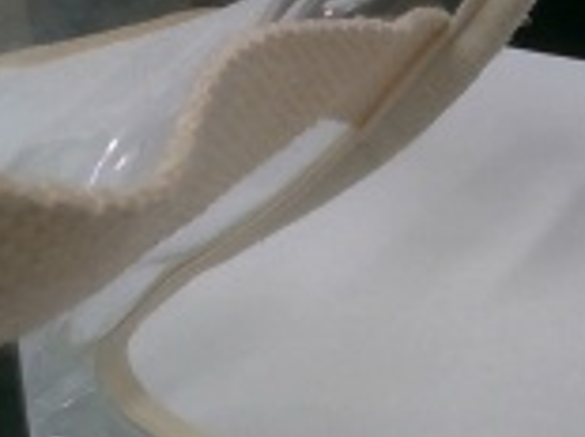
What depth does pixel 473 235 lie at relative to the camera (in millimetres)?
347

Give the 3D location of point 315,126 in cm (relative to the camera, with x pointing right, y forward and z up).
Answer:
(0.4, 12.6, 1.4)

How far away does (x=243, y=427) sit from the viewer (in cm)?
22.6

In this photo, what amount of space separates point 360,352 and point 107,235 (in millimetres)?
216

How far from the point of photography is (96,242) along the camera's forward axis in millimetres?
54

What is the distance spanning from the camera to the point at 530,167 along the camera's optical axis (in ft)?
1.400

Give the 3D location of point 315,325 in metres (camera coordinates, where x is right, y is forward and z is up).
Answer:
(0.008, 0.276, -0.037)

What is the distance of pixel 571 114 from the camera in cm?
51.3

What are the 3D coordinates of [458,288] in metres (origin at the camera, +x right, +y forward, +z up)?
(0.063, 0.306, -0.027)

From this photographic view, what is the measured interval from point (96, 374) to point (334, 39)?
0.165 meters

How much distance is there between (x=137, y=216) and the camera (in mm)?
53

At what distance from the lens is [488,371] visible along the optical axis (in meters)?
0.259

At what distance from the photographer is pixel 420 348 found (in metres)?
0.269

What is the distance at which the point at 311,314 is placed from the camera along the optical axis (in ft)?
0.927

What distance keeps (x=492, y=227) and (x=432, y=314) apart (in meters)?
0.083

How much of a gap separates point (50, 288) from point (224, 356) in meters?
0.204
